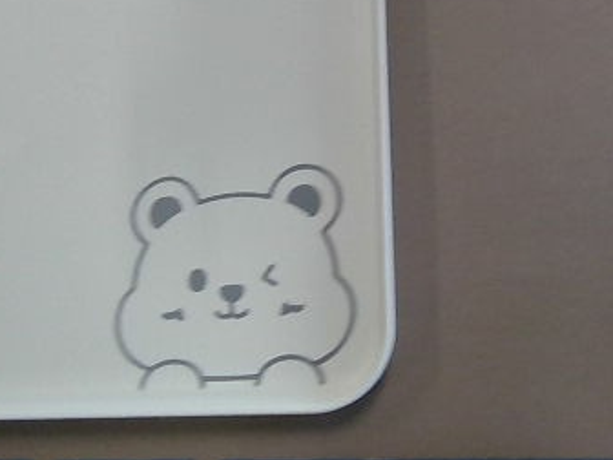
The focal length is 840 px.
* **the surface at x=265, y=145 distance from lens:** 16 inches
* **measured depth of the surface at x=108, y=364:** 16 inches
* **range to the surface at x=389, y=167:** 15 inches
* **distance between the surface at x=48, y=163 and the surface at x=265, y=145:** 4 inches
